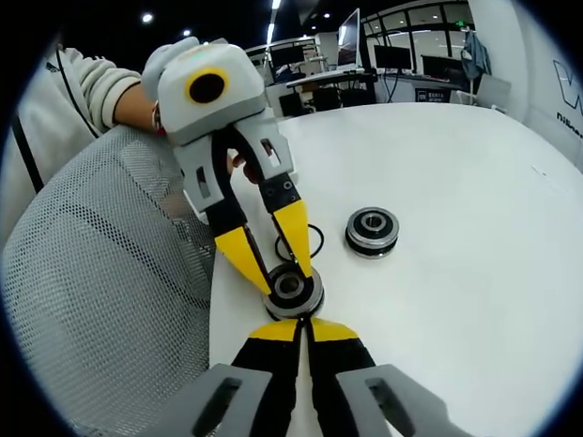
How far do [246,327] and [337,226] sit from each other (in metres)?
0.116

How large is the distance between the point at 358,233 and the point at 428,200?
10.2 centimetres

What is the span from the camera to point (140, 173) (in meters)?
0.192

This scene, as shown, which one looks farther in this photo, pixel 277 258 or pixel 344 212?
pixel 344 212

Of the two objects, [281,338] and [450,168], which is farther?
[450,168]

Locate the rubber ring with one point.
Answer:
[319,295]

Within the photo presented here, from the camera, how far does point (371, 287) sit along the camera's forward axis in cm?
12.6

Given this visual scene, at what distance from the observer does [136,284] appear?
137 millimetres

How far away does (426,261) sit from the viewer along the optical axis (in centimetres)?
12.6

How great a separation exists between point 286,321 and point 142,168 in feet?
0.798

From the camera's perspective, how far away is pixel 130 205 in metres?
0.165

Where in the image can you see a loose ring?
[320,245]

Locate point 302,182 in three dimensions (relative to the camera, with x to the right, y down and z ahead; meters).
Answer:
(0.014, -0.045, 0.246)

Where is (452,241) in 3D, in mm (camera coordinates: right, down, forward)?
(137, 18, 130)

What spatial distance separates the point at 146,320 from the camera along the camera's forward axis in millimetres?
130

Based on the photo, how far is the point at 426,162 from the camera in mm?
221

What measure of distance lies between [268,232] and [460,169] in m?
0.268

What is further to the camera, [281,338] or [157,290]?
[157,290]

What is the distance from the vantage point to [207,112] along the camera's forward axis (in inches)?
3.91
